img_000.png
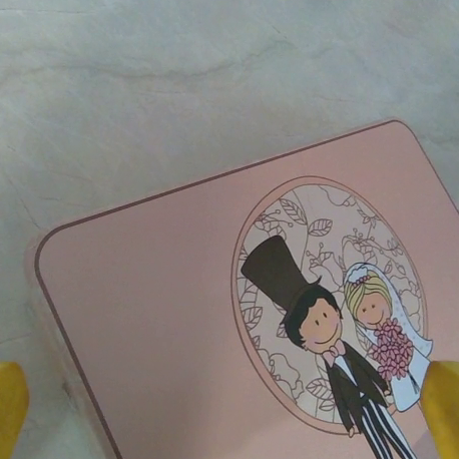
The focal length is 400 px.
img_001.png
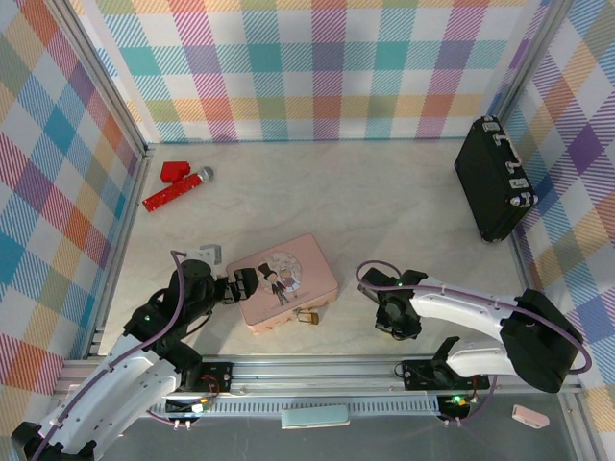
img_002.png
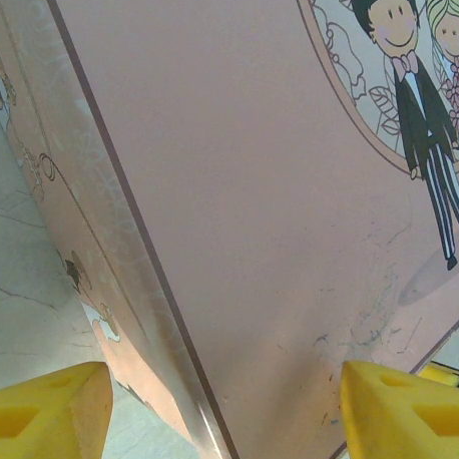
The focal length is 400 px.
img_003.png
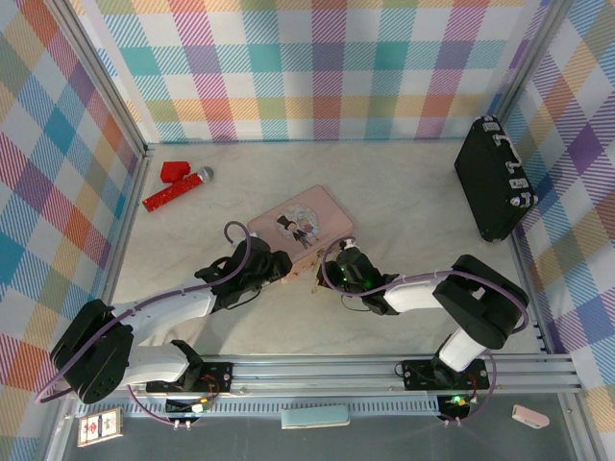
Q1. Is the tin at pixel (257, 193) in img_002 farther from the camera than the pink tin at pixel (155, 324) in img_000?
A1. nope

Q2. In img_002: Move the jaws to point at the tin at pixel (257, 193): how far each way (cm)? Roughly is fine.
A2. right by 1 / up by 4

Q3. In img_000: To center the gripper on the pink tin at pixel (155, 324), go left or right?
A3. left

